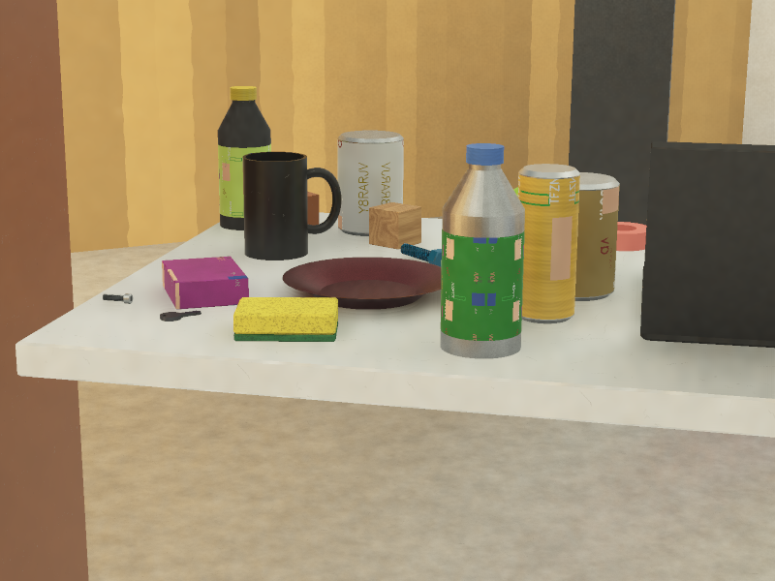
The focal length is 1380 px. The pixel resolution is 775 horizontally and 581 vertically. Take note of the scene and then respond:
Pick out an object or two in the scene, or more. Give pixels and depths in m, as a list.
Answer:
- can [549,241]: 1.182 m

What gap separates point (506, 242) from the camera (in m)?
1.086

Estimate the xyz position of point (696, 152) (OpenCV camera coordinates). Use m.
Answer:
(0.223, -0.100, 0.993)

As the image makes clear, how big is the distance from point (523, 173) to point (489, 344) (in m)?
0.168

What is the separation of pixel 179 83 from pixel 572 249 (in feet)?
12.666

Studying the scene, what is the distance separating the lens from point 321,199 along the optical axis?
523.6 centimetres

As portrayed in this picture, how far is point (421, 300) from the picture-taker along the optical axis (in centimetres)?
127.8

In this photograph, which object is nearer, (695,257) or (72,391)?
(695,257)

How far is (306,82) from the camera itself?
16.727ft

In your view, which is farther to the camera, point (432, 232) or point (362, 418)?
point (362, 418)

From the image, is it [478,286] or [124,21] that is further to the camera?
[124,21]

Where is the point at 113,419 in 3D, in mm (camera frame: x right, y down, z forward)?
(-639, 302, 3211)

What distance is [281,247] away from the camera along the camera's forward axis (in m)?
1.426

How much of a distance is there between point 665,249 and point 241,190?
621mm

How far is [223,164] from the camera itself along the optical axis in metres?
1.560

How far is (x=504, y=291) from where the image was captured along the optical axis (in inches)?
43.16

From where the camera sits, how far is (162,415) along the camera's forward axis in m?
3.238

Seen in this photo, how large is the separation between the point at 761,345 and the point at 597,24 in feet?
9.666
